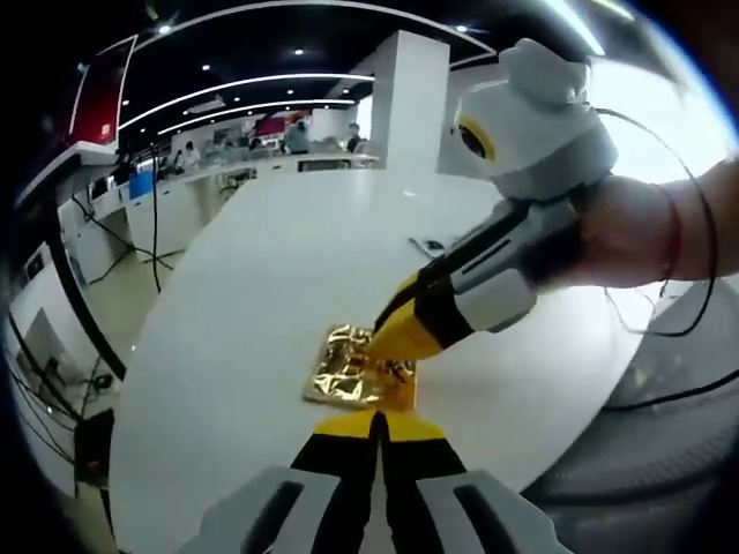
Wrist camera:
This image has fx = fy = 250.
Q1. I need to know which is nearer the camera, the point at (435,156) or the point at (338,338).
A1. The point at (338,338).

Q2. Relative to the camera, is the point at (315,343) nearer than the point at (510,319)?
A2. No.

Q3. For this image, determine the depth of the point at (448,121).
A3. About 2.712 meters.

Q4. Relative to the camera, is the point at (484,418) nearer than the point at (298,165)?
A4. Yes.

